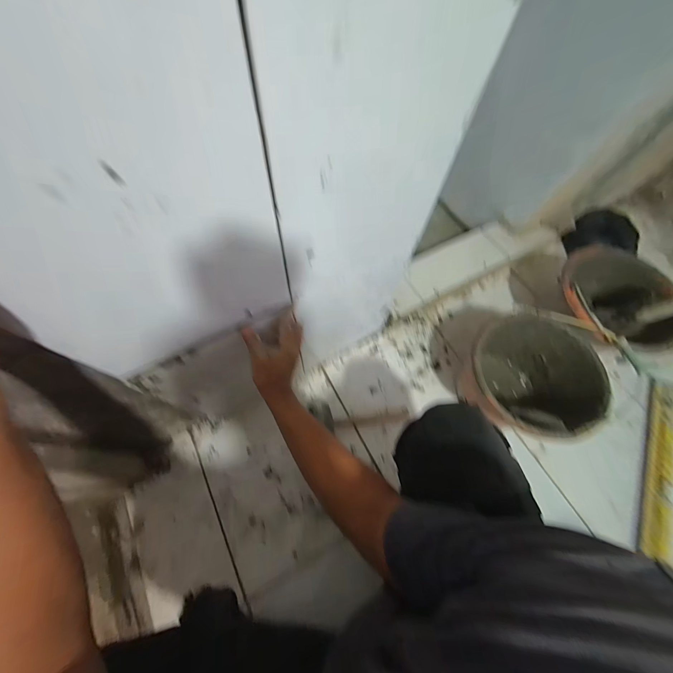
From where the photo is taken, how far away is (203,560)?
568mm

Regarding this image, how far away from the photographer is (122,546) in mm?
574

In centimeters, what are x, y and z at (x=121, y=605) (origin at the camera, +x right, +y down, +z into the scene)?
(-39.7, 49.7, 52.5)

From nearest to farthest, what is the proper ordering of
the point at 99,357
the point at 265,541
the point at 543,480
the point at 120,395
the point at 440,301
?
the point at 99,357, the point at 120,395, the point at 265,541, the point at 543,480, the point at 440,301

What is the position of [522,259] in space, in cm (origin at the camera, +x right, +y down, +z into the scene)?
(60.9, -25.1, 92.7)

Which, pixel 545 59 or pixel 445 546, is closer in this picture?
pixel 445 546

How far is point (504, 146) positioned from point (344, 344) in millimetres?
779

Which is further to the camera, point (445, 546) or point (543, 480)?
point (543, 480)

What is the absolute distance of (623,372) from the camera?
2.586ft

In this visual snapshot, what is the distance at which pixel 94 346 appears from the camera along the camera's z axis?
0.305 m

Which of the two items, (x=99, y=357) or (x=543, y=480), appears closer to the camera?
(x=99, y=357)

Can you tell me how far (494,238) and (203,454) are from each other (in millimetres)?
1084

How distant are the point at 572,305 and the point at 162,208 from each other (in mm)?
829

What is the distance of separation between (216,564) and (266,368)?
46.0 centimetres

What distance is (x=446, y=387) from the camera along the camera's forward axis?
752 millimetres

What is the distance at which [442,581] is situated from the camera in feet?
0.816

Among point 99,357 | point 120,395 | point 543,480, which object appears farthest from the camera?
point 543,480

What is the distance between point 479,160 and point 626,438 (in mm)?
906

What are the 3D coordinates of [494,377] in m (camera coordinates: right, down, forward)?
(0.428, 0.112, 0.771)

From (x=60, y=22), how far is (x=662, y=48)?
0.957m

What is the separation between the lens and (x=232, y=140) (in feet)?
0.685

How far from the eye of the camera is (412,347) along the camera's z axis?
0.802m

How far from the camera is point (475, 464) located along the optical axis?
1.064 ft
